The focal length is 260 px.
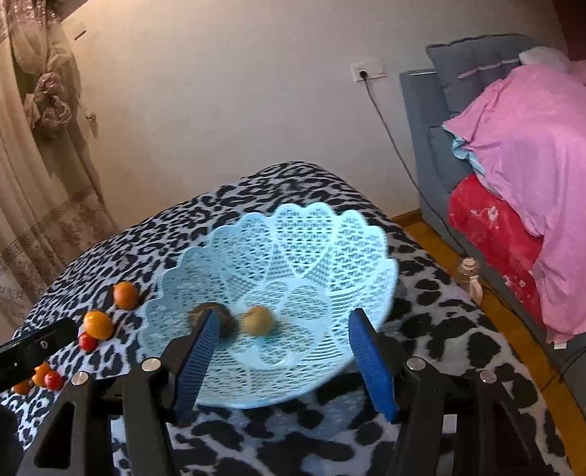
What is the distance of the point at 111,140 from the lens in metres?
1.04

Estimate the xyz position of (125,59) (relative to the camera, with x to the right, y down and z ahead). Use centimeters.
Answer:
(-79.9, -89.1, 85.3)

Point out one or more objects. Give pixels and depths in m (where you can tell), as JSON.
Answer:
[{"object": "basket", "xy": [310, 242], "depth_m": 0.271}, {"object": "bed", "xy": [538, 207]}]

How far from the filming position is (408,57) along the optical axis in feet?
3.38

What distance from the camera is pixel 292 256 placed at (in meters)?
0.28

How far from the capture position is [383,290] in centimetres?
17.2

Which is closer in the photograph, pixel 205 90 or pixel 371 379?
pixel 371 379

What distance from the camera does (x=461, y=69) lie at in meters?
0.84

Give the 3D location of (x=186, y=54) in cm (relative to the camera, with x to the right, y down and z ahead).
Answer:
(-48.1, -86.4, 91.5)

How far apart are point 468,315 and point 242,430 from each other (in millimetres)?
194

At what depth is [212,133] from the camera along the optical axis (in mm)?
1122

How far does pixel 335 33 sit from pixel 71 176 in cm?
151.0

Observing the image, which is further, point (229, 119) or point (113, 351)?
point (229, 119)

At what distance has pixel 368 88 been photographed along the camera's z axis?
110.5 centimetres

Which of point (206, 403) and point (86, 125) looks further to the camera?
point (86, 125)

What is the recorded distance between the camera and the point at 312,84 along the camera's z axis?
107.6 centimetres

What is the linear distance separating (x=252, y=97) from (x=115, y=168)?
0.80 m

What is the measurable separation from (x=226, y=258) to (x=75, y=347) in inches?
11.20
